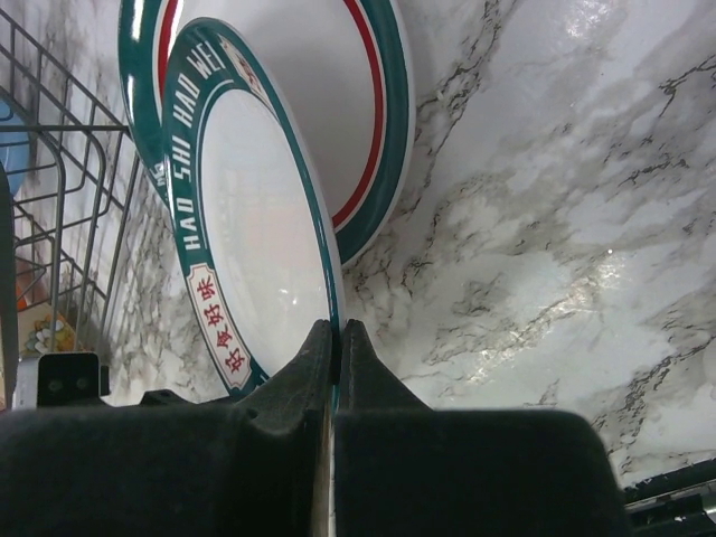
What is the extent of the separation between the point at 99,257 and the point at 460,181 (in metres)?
0.358

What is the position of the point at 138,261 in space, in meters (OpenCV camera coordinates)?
(-0.194, -0.008, 0.379)

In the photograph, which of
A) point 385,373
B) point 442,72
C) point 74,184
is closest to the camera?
point 385,373

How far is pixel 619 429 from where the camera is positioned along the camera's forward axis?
0.707ft

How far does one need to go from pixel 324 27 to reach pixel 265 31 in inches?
1.44

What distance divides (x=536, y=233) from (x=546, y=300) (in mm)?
34

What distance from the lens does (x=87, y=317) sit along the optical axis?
1.542 ft

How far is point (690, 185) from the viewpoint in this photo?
0.542 ft

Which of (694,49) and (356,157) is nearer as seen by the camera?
(694,49)

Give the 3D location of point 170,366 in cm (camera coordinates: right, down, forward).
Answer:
(-18.3, 9.1, 41.9)

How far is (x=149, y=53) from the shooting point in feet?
0.851

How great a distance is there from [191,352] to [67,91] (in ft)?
0.767

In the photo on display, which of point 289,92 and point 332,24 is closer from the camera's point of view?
point 332,24

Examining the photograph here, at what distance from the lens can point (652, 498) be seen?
22.0cm

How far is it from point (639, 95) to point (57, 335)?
0.508 meters

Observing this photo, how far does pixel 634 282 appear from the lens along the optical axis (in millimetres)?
188

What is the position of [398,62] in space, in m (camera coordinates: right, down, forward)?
(0.016, -0.087, 0.182)

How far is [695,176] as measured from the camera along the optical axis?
0.164 metres

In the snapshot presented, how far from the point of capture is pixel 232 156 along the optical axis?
195 mm

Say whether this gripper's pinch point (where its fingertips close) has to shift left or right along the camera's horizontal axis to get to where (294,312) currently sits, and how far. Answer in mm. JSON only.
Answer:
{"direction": "left", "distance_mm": 24}

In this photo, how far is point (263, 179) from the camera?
7.30 inches

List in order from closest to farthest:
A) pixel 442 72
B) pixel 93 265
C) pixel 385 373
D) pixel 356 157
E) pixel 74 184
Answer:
pixel 385 373
pixel 442 72
pixel 356 157
pixel 74 184
pixel 93 265

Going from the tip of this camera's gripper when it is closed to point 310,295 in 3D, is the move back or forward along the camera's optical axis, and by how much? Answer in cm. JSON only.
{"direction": "forward", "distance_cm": 3.6}

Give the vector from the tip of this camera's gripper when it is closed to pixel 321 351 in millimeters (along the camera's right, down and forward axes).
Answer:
(-4, 1, -38)

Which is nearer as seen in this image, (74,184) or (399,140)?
(399,140)

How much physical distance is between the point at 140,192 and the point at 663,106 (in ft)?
1.107

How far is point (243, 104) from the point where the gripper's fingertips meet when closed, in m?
0.099
